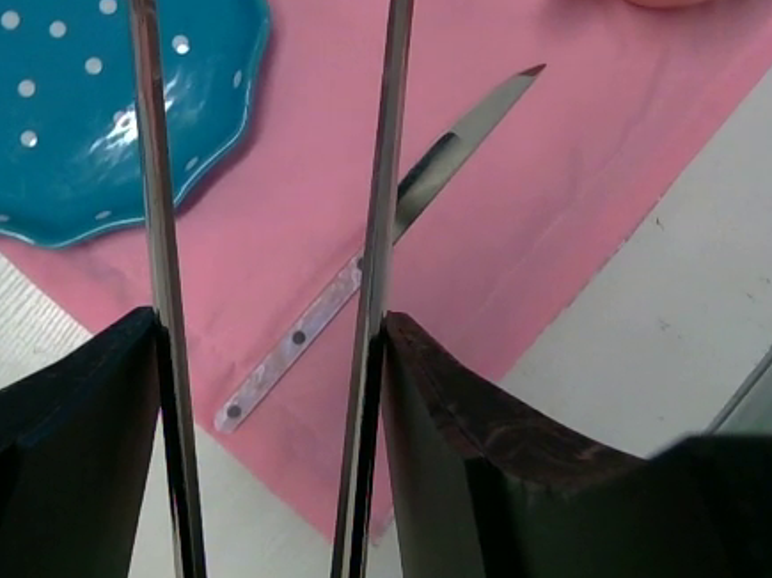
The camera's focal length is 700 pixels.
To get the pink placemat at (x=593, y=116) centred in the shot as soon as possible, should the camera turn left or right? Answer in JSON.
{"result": "right"}

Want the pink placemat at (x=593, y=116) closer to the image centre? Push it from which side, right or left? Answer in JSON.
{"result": "right"}

